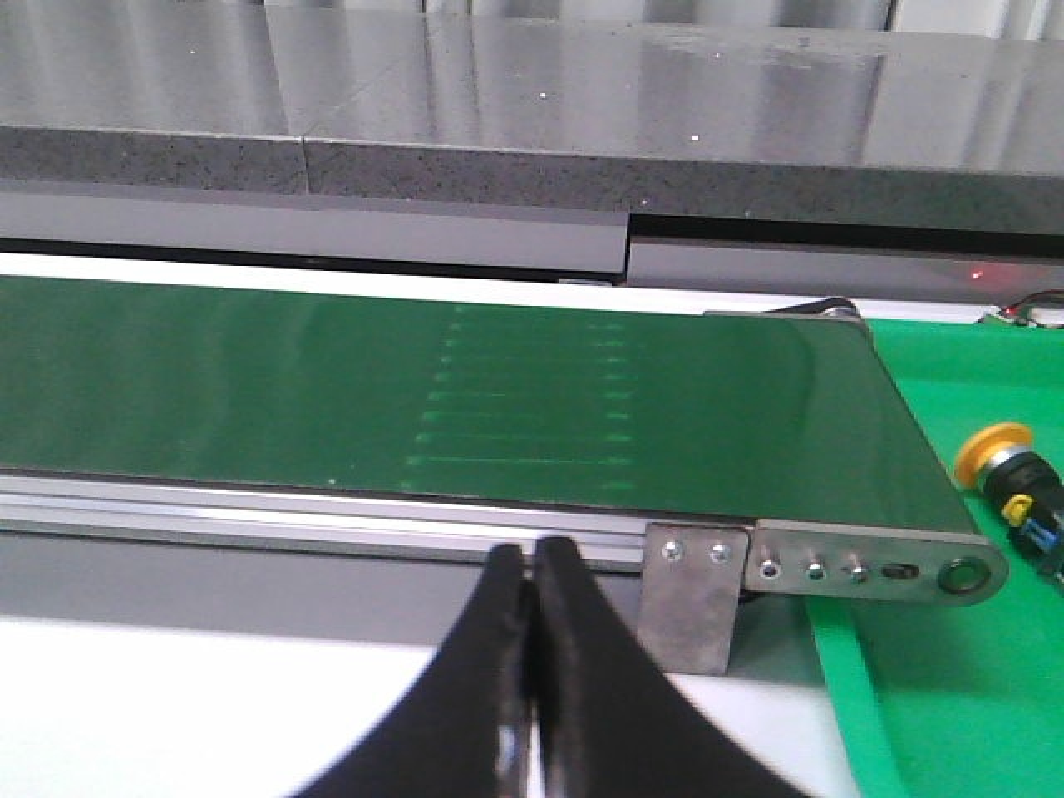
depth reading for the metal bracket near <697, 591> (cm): 28.0
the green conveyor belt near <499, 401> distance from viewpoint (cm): 32.6
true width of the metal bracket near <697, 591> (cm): 3.4
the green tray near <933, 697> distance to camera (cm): 29.0
